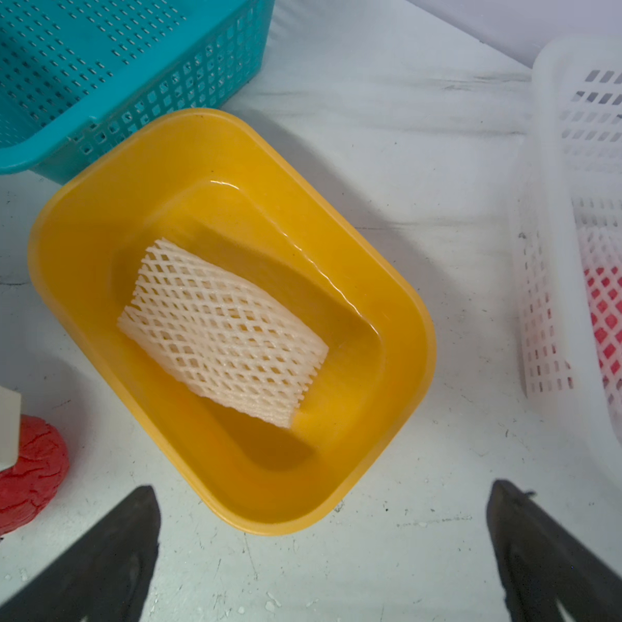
Q: Left or right: where is the yellow tub at (398, 323) relative to the jaws?
A: My answer: right.
Q: gripper-frame offset to the white basket at (550, 270)?
A: 12.5 cm right, 1.8 cm up and 11.7 cm forward from the fingertips.
Q: Teleop check — nudging the hand 8 cm forward, would it still be short of the yellow tub at (398, 323)? Yes or no?
A: Yes
